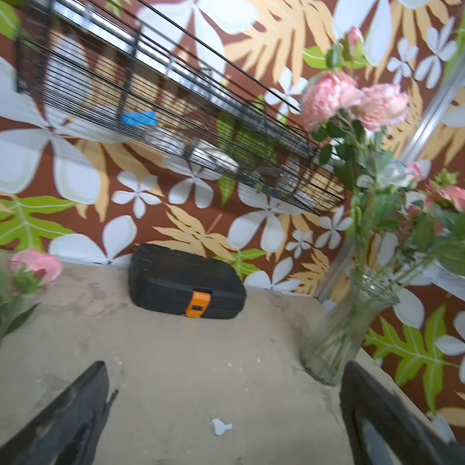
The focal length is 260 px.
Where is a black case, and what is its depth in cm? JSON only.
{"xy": [169, 273], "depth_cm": 49.8}
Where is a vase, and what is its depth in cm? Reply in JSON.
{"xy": [334, 341], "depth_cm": 52.2}
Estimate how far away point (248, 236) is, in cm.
71.7
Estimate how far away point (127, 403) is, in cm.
33.4
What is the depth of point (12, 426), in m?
0.265
